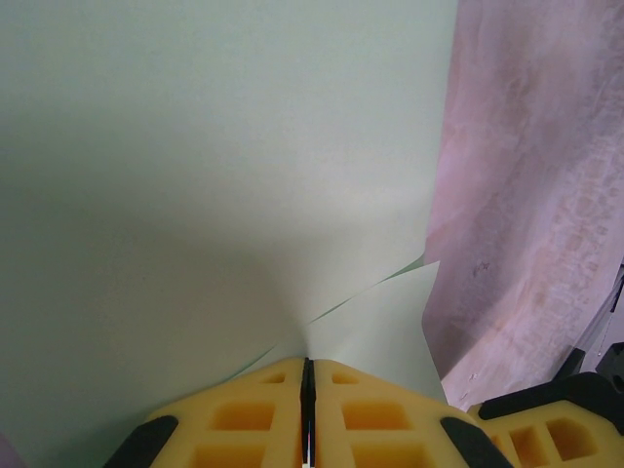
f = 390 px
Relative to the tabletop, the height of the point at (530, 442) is 0.040m.
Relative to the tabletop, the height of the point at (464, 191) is 0.000m.
